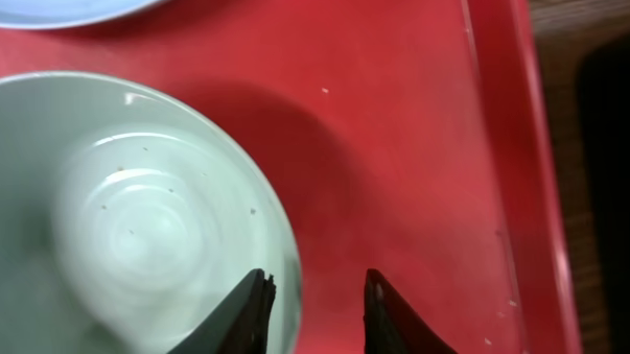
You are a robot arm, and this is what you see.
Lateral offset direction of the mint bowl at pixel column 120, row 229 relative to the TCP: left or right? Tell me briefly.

Left, I think.

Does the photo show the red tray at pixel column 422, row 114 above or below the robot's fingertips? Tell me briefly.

In the photo, the red tray at pixel column 422, row 114 is above the robot's fingertips.

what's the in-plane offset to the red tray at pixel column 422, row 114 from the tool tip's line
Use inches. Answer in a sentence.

Jog 1.7 inches to the right and 1.2 inches up.

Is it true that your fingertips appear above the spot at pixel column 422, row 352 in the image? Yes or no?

Yes.

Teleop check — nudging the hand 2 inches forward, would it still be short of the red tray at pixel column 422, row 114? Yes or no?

yes

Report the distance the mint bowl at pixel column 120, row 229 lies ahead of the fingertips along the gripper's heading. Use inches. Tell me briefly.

Roughly 1.5 inches ahead of the tips.

